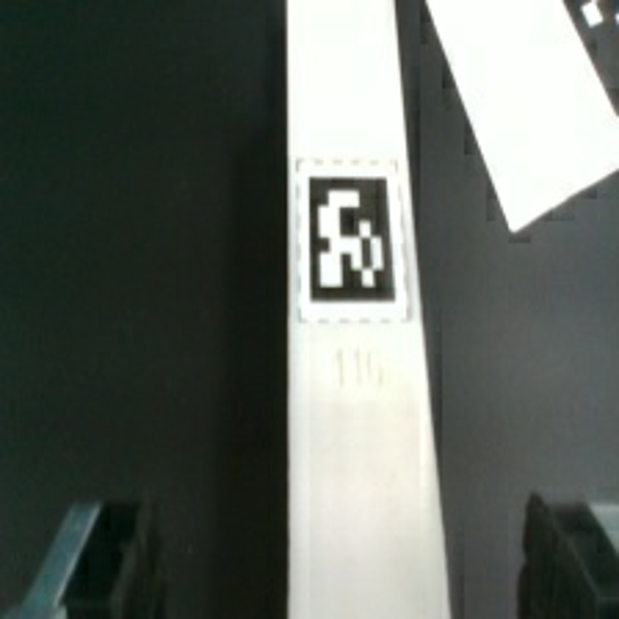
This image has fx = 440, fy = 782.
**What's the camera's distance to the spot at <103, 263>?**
about 13.3cm

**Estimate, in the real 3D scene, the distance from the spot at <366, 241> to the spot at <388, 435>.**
about 2.7cm

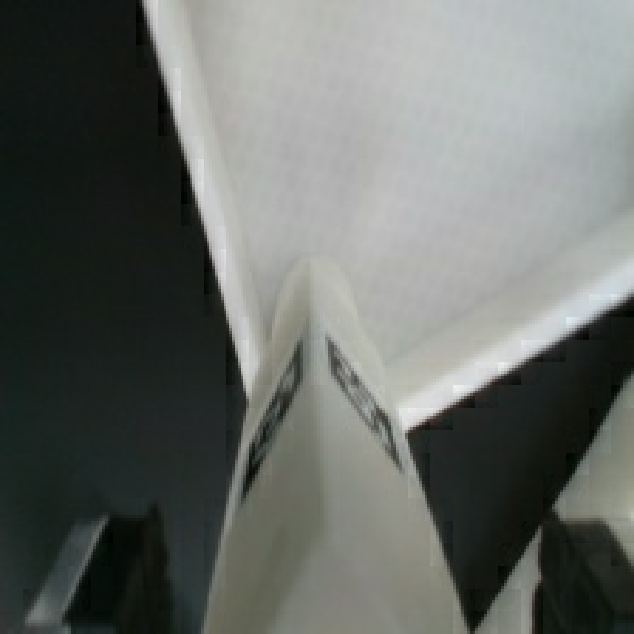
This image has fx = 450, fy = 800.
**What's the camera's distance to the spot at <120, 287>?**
about 18.0cm

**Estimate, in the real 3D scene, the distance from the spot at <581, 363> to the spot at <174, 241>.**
about 17.1cm

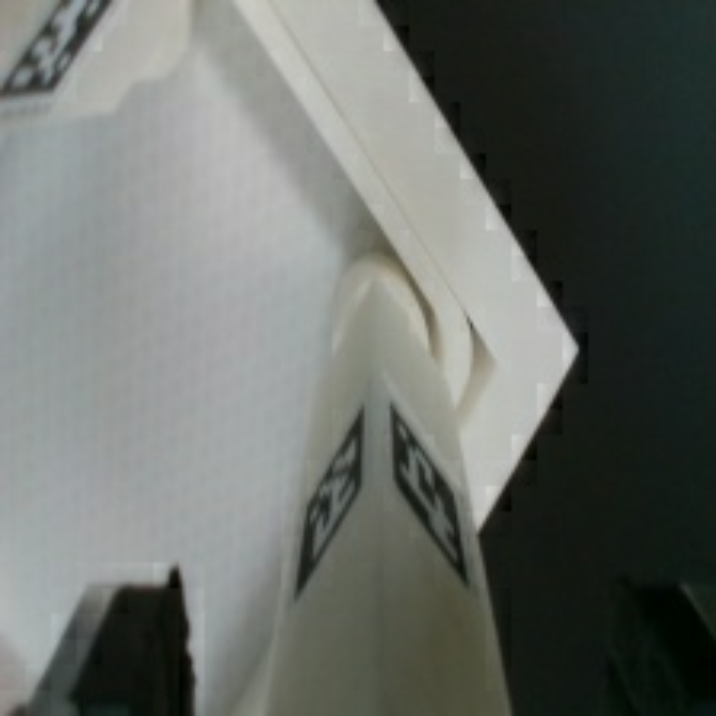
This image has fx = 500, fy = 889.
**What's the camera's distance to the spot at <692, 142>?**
about 19.1cm

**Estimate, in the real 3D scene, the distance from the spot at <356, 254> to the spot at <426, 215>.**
about 3.5cm

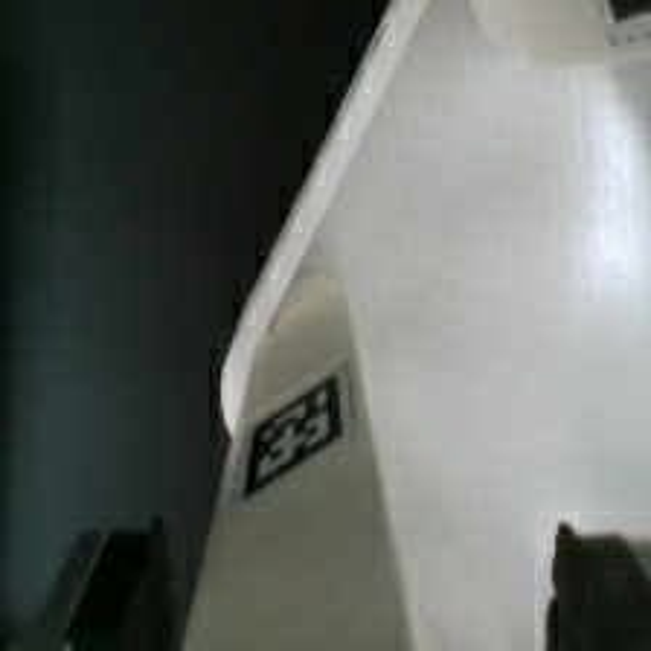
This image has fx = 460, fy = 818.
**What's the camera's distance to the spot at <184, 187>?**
about 16.8cm

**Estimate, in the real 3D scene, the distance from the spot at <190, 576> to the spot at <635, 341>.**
about 18.4cm

